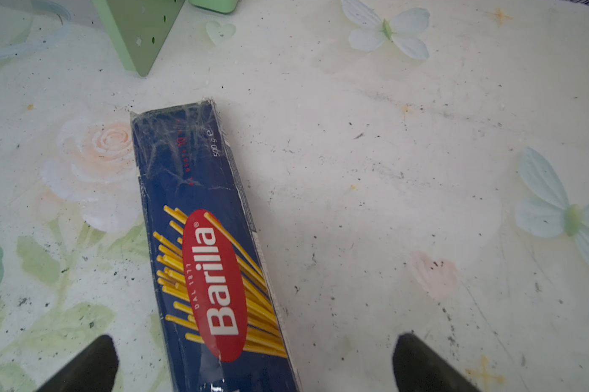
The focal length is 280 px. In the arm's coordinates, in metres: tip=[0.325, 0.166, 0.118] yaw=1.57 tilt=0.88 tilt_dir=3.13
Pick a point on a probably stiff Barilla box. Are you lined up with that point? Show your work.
Probably stiff Barilla box: at (228, 355)
Going straight down, the gripper lands at: (249, 338)
Error right in the picture: about -0.011 m
Error up in the picture: about -0.008 m
Picture right, in the arm's axes = (cos(yaw), sin(yaw)) = (cos(1.57), sin(1.57)) = (0.001, 1.000)
Picture up, in the arm's axes = (-sin(yaw), cos(yaw)) = (-1.000, 0.001)
Move = error right * picture right + error up * picture up = -0.011 * (0.001, 1.000) + (-0.008) * (-1.000, 0.001) = (0.008, -0.011) m
Target = tip + move = (0.325, 0.166) + (0.008, -0.011) = (0.333, 0.155) m
Length of the move = sqrt(0.008^2 + (-0.011)^2) = 0.014 m
Lined up (within 0.02 m)? 0.014 < 0.02, so yes
